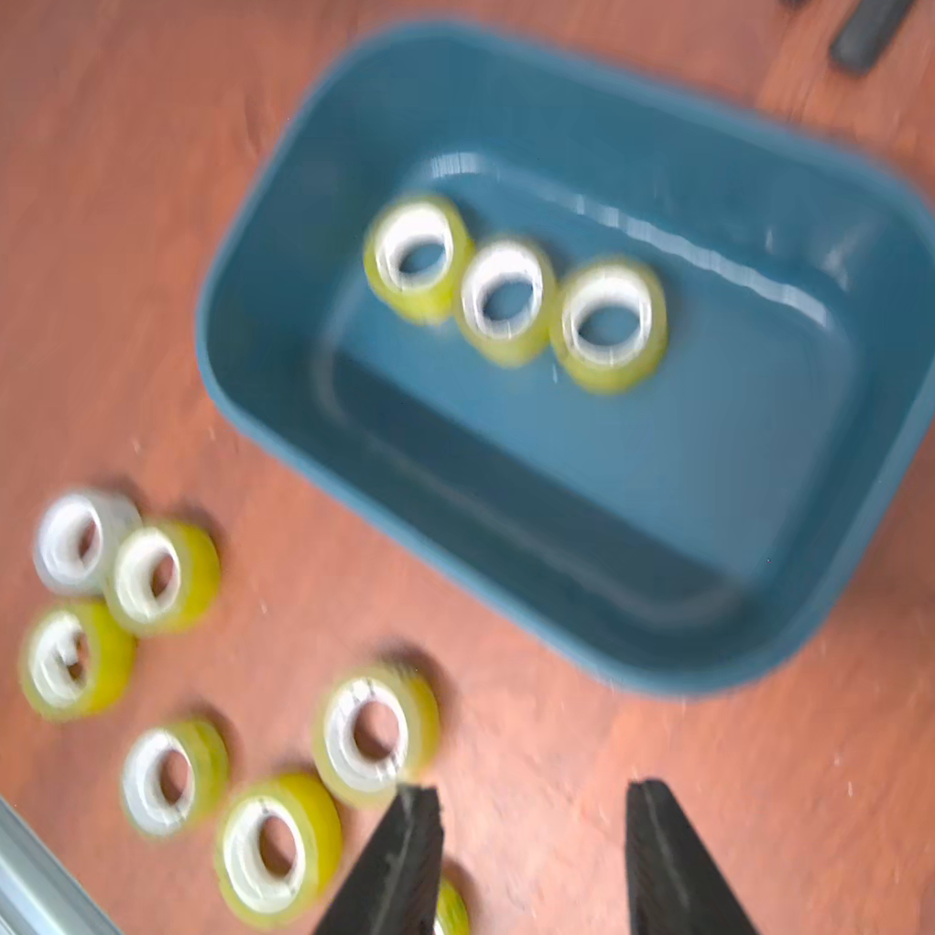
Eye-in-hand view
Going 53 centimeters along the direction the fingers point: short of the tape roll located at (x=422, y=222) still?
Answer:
no
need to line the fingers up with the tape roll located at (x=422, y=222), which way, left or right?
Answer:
left
